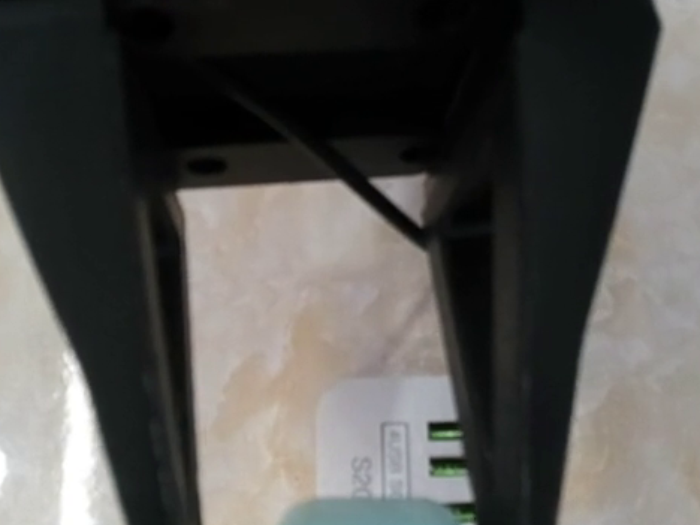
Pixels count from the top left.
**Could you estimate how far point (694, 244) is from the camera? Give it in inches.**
About 10.0 inches.

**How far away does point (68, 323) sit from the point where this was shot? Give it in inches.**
It's about 3.3 inches away.

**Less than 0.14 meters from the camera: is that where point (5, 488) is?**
No

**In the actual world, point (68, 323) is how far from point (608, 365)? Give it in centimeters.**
Best guess: 19.5 centimeters.

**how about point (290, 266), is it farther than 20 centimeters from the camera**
Yes

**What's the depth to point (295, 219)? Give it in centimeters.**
That's 25.5 centimeters.

